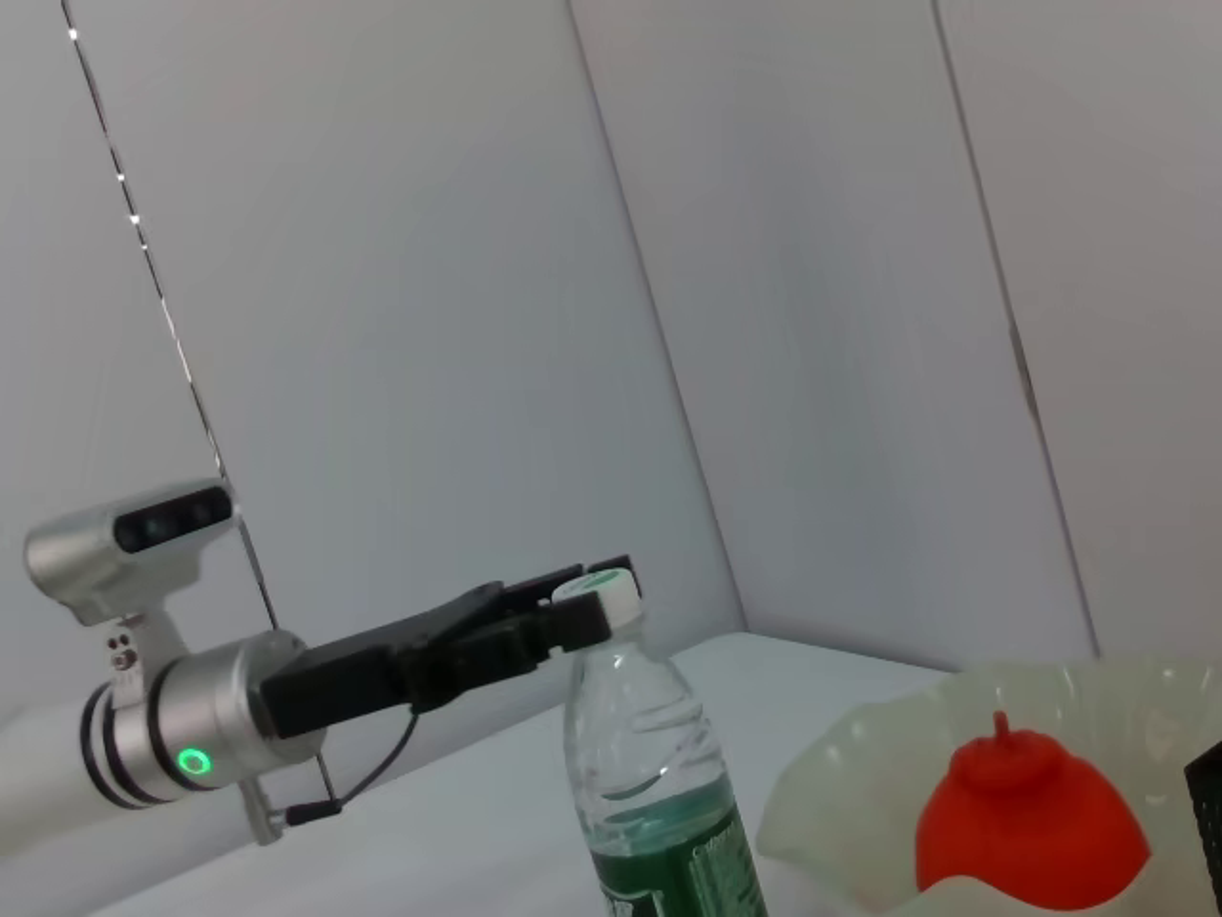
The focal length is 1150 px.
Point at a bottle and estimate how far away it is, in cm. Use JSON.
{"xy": [659, 820], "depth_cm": 43.6}
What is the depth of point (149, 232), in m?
0.81
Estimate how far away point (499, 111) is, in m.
0.91
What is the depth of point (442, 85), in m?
0.89
